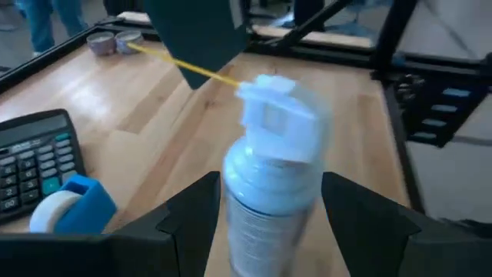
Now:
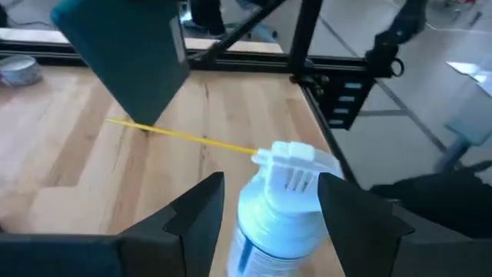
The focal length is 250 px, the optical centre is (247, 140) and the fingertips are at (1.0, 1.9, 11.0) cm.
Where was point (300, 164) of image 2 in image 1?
[277, 97]
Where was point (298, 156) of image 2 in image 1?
[275, 89]
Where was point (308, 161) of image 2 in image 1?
[284, 95]
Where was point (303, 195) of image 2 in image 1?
[283, 139]
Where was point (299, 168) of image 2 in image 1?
[275, 103]
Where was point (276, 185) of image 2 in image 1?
[253, 123]
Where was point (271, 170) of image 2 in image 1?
[249, 104]
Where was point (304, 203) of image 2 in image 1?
[287, 150]
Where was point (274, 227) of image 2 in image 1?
[258, 178]
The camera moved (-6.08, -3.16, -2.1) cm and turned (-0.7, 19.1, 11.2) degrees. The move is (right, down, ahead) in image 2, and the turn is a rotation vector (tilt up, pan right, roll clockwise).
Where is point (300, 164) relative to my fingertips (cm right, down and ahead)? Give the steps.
Match in image 1: (277, 97)
Lens distortion: small
Without the rotation = (277, 97) rotated by (0.7, -19.1, -11.2) degrees = (184, 96)
Shift in x = 184 − 300 = -116 px
Pixels from centre = 184 − 247 = -63 px
Depth = (focal length × move right − pixels from centre × move ahead) ÷ shift = (250 × (-6.08) − (-63) × (-2.1)) ÷ (-116) = (-1520 − 132.3) ÷ (-116) = -1652.3 ÷ (-116) = 14.2 cm
Right of the camera = (x − centre x) × depth ÷ focal length = (300 − 247) × 14.2 ÷ 250 = 3.0 cm
Down from the camera = (y − centre y) × depth ÷ focal length = (164 − 140) × 14.2 ÷ 250 = 1.4 cm
From the fingertips = (right, down, depth) − fingertips = (3.0, 1.4, 14.2) − (1.0, 1.9, 11.0) = (2.0, -0.5, 3.2) cm
If I closed now, would that point be between the fingertips? no
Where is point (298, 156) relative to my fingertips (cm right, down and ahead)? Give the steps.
Match in image 1: (275, 89)
Lens distortion: small
Without the rotation = (275, 89) rotated by (0.7, -19.1, -11.2) degrees = (180, 88)
Shift in x = 180 − 298 = -118 px
Pixels from centre = 180 − 247 = -67 px
Depth = (focal length × move right − pixels from centre × move ahead) ÷ shift = (250 × (-6.08) − (-67) × (-2.1)) ÷ (-118) = (-1520 − 140.7) ÷ (-118) = -1660.7 ÷ (-118) = 14.1 cm
Right of the camera = (x − centre x) × depth ÷ focal length = (298 − 247) × 14.1 ÷ 250 = 2.9 cm
Down from the camera = (y − centre y) × depth ÷ focal length = (156 − 140) × 14.1 ÷ 250 = 0.9 cm
From the fingertips = (right, down, depth) − fingertips = (2.9, 0.9, 14.1) − (1.0, 1.9, 11.0) = (1.9, -1.0, 3.1) cm
If I closed now, would that point be between the fingertips? no
